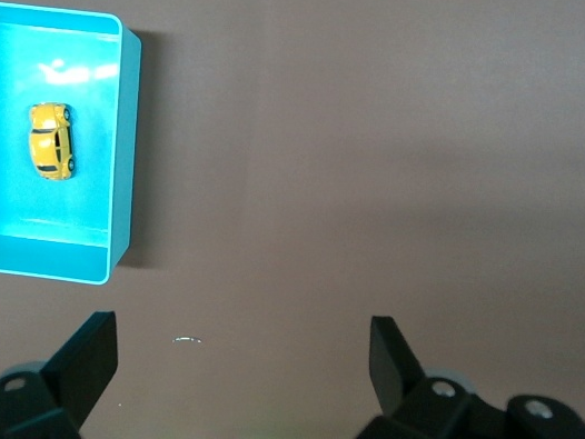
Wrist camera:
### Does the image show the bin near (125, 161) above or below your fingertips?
above

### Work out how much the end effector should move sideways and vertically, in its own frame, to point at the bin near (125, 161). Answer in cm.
18.0 left; 4.7 up

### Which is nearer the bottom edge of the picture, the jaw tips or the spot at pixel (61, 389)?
the spot at pixel (61, 389)

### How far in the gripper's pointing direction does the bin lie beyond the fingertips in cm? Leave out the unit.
39.9

